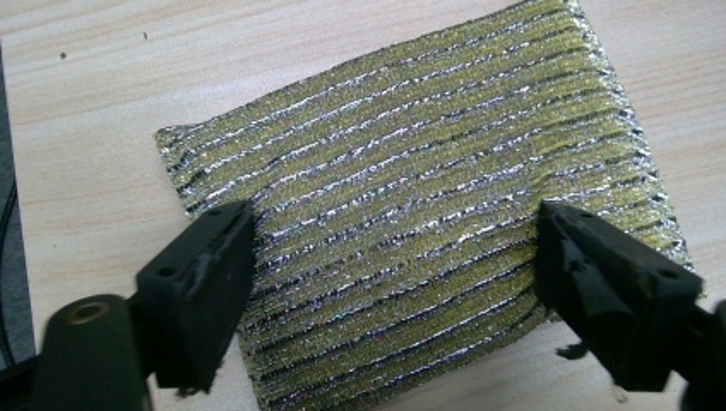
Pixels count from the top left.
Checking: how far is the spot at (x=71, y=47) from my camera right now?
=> It's about 12.2 cm away.
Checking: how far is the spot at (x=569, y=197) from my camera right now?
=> It's about 9.6 cm away.
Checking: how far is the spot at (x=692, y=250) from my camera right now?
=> It's about 11.1 cm away.
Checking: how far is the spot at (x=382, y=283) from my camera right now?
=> It's about 9.3 cm away.
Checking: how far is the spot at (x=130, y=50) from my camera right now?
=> It's about 12.1 cm away.
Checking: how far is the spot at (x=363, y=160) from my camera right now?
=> It's about 9.9 cm away.
